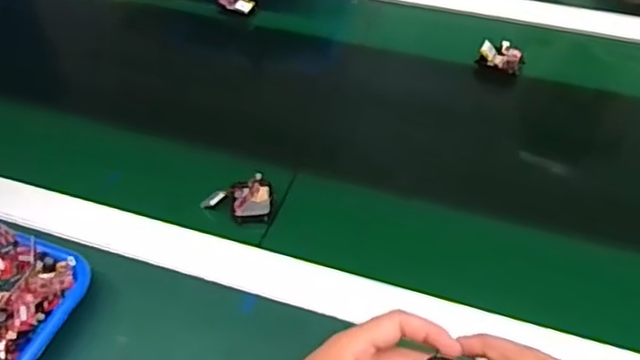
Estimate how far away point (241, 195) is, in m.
0.565
